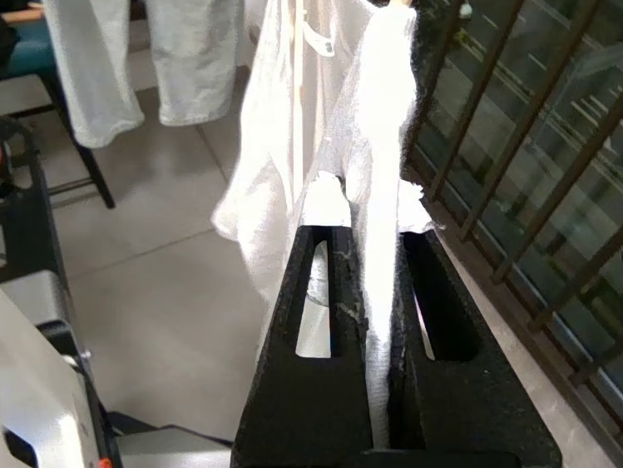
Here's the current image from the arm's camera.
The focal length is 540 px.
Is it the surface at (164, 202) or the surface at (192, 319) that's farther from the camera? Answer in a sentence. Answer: Given the surface at (164, 202) and the surface at (192, 319), the farther one from the lens is the surface at (164, 202).
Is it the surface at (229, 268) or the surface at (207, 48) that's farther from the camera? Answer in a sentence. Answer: Given the surface at (229, 268) and the surface at (207, 48), the farther one from the lens is the surface at (229, 268).
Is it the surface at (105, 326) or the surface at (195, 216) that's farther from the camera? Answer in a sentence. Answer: Given the surface at (105, 326) and the surface at (195, 216), the farther one from the lens is the surface at (195, 216).
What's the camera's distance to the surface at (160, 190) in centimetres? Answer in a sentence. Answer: The distance from the camera to the surface at (160, 190) is 163cm.
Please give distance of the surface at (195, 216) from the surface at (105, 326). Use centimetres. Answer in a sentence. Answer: The vector from the surface at (195, 216) to the surface at (105, 326) has a length of 40cm.
